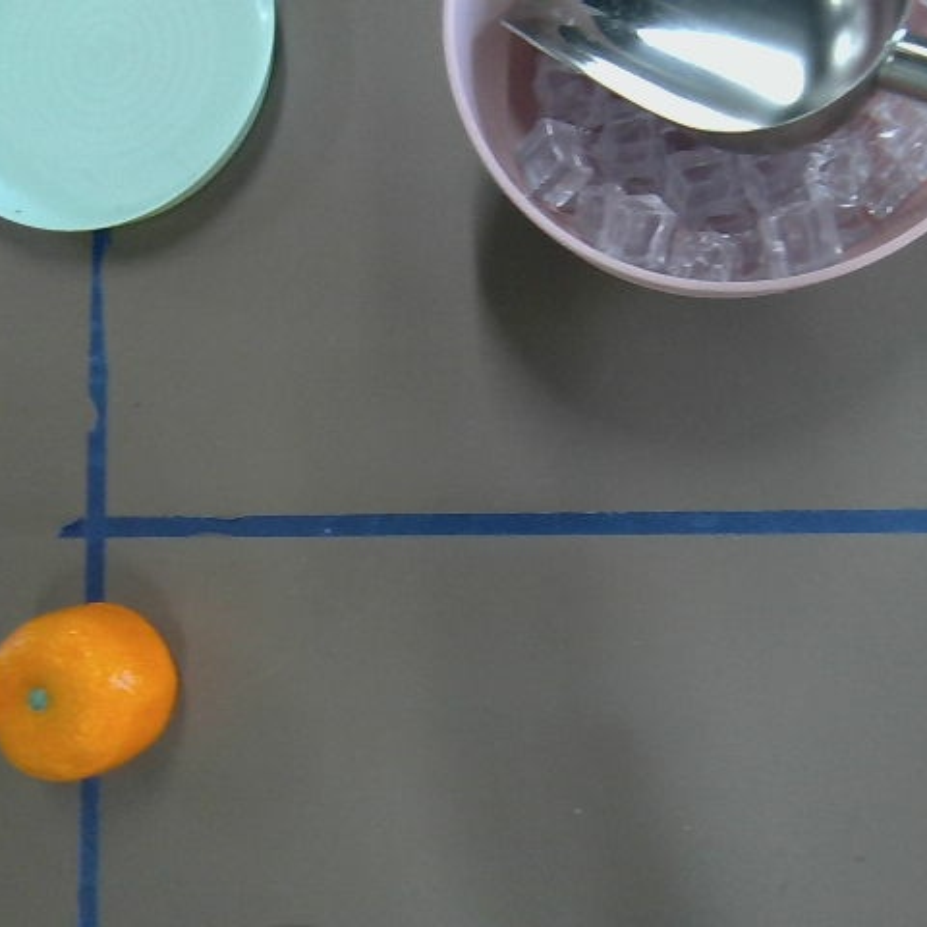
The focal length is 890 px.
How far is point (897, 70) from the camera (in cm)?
28.3
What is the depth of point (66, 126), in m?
0.43
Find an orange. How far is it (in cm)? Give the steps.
Position in the image: (82, 684)
Opposite edges: (55, 613), (106, 768)
Size in the image = sqrt((106 - 55)**2 + (768 - 613)**2) = 163 px
True size ~ 6.8 cm
Depth = focal length * true size / size in the image = 890 * 6.8 / 163 = 37.1 cm
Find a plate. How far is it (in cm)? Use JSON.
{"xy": [74, 114], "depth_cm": 43.3}
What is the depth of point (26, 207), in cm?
42.6
